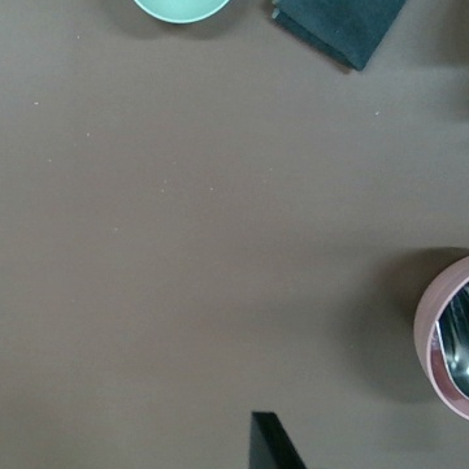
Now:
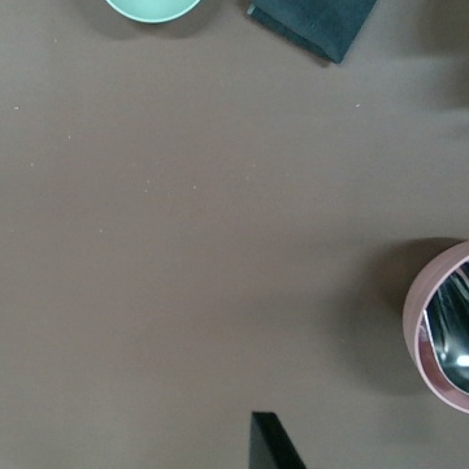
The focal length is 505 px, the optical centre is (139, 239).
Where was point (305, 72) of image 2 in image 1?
[327, 78]
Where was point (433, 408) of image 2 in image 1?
[441, 417]
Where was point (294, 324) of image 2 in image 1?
[304, 328]
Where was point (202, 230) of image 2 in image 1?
[217, 232]
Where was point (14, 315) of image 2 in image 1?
[26, 310]
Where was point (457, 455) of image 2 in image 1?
[461, 464]
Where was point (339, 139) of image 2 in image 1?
[357, 146]
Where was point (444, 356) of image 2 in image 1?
[455, 366]
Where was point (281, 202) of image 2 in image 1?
[297, 206]
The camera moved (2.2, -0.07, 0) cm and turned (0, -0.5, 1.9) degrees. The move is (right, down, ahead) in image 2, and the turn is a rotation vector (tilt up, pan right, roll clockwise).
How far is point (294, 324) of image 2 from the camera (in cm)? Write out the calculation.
Match in image 1: (304, 328)
Lens distortion: small
Without the rotation = (304, 328) rotated by (0, 0.5, -1.9) degrees = (312, 323)
Shift in x = 312 − 294 = 18 px
Pixels from centre = 312 − 139 = 173 px
Depth = (focal length × move right − pixels from centre × move ahead) / shift = (505 × 2.2 − 173 × 0) / 18 = (1111 − 0) / 18 = 1111 / 18 = 61.7 cm
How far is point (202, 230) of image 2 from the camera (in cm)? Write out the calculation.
Match in image 1: (217, 232)
Lens distortion: small
Without the rotation = (217, 232) rotated by (0, 0.5, -1.9) degrees = (221, 229)
Shift in x = 221 − 202 = 19 px
Pixels from centre = 221 − 139 = 82 px
Depth = (focal length × move right − pixels from centre × move ahead) / shift = (505 × 2.2 − 82 × 0) / 19 = (1111 − 0) / 19 = 1111 / 19 = 58.5 cm
